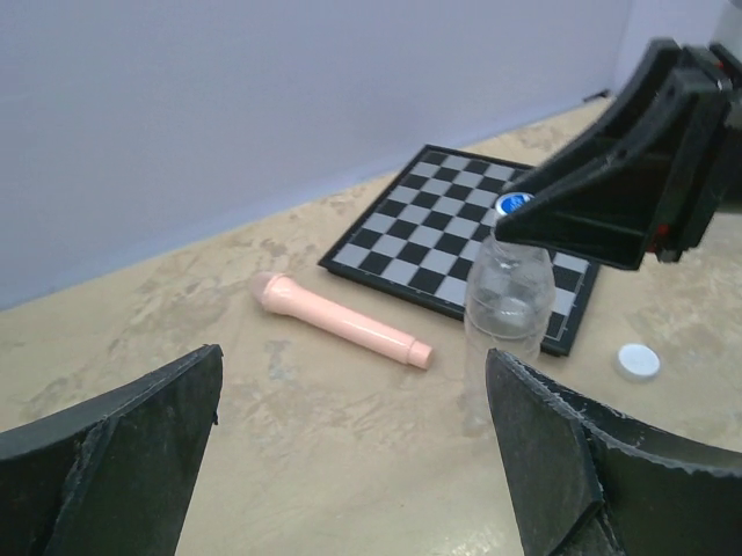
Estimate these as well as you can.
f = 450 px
Q: If a tool sweeps the white cap @ (638, 364) leftward in the camera image, does the white cap @ (638, 364) get closer to the bottle @ (511, 292)?
A) yes B) no
A: A
Q: Rebuilding this photo as paper cutout layers, should the blue cap @ (508, 203) be placed behind the white cap @ (638, 364)?
A) no B) yes
A: A
Q: If I tell you to grab whichever is farther left in the image, which do you take, the white cap @ (638, 364) or the bottle @ (511, 292)?
A) the white cap B) the bottle
A: B
Q: Suppose both were swapped for identical balls at the same spots. Which ball would appear tinier, the white cap @ (638, 364) or the blue cap @ (508, 203)?
A) the white cap B) the blue cap
A: A
Q: Compared with the spot now at the image centre, does the blue cap @ (508, 203) slip out of the picture later or earlier when the camera turns right?
A) later B) earlier
A: A
